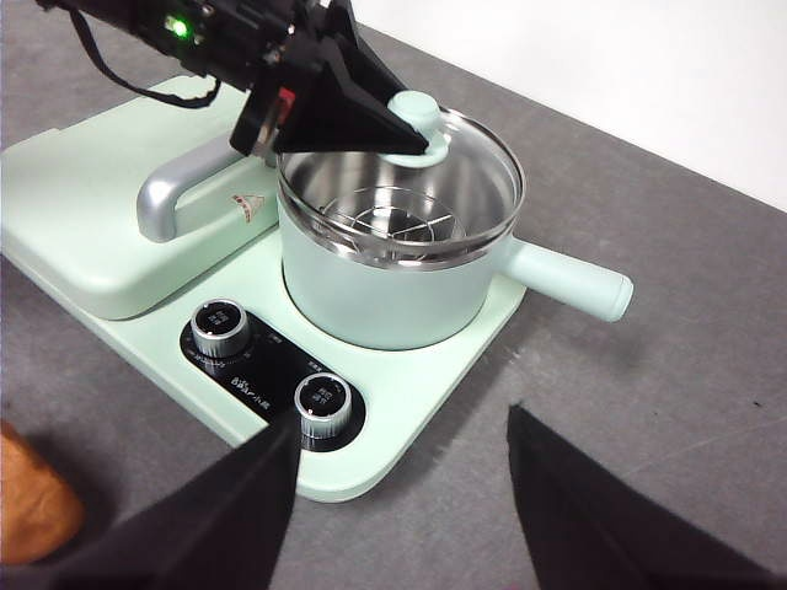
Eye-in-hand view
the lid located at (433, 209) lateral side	Right.
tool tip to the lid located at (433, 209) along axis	29.9 cm.
